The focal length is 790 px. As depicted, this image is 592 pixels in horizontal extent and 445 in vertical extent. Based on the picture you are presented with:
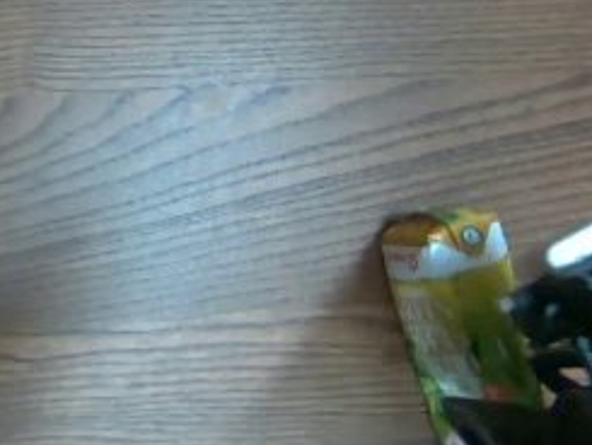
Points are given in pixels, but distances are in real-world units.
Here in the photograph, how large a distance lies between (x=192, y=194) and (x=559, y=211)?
206 mm

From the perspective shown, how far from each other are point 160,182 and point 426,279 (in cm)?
13.7

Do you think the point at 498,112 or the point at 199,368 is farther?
the point at 498,112

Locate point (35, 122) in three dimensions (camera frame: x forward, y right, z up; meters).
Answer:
(0.385, -0.133, 0.051)

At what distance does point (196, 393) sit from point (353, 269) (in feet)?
0.347

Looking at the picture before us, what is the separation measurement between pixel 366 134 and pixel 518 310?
14.5 cm

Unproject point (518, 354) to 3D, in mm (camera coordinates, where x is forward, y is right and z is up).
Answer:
(369, 91, -55)

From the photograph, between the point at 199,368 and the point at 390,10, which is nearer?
the point at 199,368

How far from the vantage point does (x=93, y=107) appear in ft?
1.295

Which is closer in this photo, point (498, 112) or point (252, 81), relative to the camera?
point (252, 81)

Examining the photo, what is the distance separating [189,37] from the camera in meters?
0.411

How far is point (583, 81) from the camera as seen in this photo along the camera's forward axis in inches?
19.01

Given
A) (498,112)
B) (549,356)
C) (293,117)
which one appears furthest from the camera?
(498,112)

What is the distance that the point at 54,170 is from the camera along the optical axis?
388 millimetres

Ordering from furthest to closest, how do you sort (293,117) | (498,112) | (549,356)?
(498,112) > (293,117) > (549,356)

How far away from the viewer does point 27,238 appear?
1.259 feet

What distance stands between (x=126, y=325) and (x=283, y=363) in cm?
8.5

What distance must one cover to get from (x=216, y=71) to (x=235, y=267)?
104mm

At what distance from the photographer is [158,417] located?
405mm

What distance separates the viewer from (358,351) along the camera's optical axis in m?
0.439

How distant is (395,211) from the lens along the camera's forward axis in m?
0.446

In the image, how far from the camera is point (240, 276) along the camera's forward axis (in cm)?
41.9

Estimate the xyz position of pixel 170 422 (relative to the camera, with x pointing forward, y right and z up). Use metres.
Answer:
(0.407, -0.065, -0.102)
